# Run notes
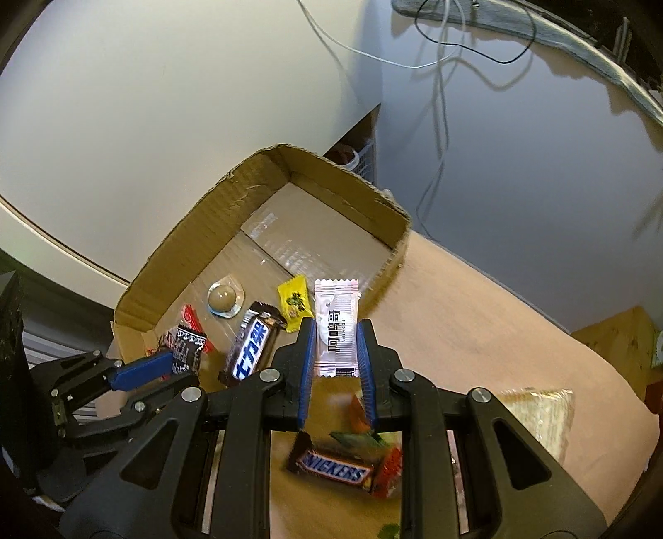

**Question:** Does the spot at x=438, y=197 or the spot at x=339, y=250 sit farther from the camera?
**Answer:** spot at x=438, y=197

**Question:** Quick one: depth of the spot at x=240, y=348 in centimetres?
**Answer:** 19.1

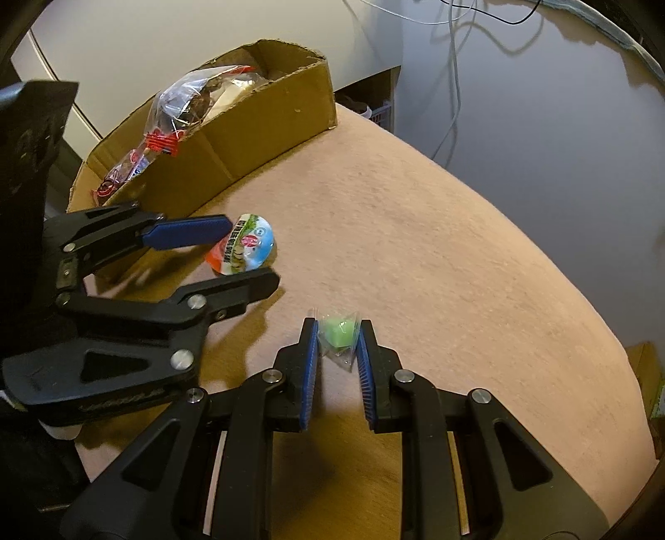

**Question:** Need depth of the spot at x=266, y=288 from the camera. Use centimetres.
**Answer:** 12.4

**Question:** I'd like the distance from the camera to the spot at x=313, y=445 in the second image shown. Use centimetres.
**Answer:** 10.6

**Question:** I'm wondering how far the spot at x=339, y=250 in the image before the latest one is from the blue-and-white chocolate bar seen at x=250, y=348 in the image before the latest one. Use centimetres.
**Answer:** 11.7

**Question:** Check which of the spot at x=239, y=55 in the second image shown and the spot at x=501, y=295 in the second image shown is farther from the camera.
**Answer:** spot at x=239, y=55 in the second image shown

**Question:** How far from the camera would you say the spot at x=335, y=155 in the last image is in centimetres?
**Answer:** 17.8

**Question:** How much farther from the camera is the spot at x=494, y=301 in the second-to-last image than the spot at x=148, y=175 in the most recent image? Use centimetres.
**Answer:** 7.4

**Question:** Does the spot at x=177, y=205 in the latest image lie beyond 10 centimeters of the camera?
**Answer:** yep

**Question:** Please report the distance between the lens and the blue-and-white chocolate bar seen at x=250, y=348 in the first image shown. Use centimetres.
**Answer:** 19.1

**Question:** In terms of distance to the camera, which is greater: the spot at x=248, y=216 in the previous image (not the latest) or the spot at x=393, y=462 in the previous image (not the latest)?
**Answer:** spot at x=248, y=216 in the previous image (not the latest)

